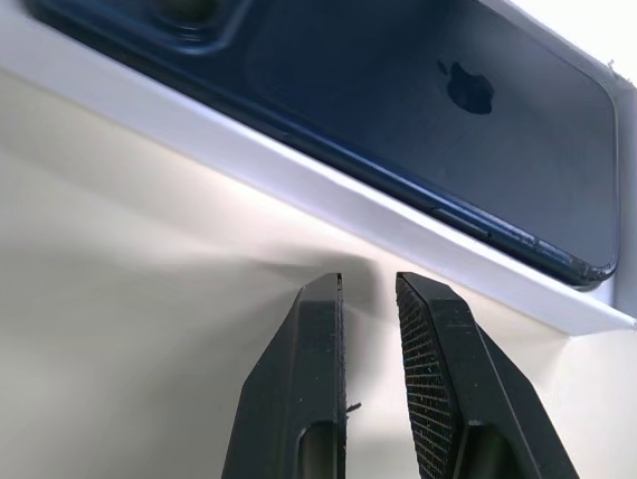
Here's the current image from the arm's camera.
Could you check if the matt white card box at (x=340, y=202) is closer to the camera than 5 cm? no
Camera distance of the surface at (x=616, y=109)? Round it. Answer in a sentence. Relative to the camera, the surface at (x=616, y=109) sits at a depth of 14 cm.
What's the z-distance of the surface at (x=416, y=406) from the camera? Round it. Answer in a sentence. The distance from the camera to the surface at (x=416, y=406) is 8 cm.
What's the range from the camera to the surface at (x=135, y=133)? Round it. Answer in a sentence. The surface at (x=135, y=133) lies at roughly 10 cm from the camera.
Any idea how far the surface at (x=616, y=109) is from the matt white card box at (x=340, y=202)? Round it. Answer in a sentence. The segment joining the surface at (x=616, y=109) and the matt white card box at (x=340, y=202) has a length of 11 cm.
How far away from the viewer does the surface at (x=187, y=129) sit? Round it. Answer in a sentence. From where the picture was taken, the surface at (x=187, y=129) is about 9 cm away.
